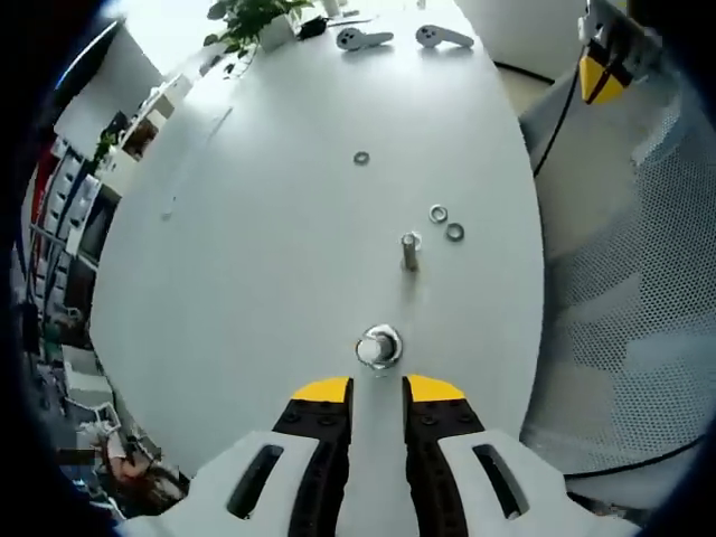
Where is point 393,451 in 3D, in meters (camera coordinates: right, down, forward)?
(0.019, 0.168, 0.176)

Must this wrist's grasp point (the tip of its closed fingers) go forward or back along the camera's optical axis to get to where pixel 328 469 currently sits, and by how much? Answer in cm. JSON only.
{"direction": "back", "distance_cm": 7.5}

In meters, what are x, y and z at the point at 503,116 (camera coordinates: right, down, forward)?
(0.189, -0.225, 0.249)

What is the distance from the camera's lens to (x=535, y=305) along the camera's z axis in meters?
0.188

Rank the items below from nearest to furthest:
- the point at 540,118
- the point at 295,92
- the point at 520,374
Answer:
the point at 520,374
the point at 540,118
the point at 295,92

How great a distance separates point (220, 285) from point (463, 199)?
0.300 meters

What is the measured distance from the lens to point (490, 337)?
0.621ft

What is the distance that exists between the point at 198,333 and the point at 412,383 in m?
0.288

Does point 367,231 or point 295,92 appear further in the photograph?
point 295,92

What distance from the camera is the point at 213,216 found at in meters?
0.285

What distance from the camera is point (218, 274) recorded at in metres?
0.256

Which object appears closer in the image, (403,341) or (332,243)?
(403,341)

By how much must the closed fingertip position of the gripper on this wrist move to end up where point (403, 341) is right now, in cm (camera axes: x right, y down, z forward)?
(2.9, 1.1, 7.8)

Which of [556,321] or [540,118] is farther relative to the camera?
[540,118]

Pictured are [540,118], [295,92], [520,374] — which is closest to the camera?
[520,374]

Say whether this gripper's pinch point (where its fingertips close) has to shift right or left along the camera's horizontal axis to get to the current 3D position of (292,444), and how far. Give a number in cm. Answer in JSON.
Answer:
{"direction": "left", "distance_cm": 2.2}

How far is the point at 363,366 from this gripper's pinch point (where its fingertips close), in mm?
86

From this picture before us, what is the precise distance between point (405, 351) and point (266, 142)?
35.2 cm

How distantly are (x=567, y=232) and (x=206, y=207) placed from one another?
48.2 cm

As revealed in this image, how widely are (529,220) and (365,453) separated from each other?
0.949 ft

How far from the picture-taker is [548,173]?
0.687 ft

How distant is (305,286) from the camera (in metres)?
0.230

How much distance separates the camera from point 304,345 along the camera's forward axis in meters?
0.216

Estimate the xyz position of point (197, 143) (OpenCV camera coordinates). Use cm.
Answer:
(-40.3, -29.5, 36.9)

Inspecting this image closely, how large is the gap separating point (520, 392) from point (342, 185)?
0.285 m

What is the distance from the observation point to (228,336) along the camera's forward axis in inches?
9.17

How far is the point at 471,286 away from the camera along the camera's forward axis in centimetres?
20.4
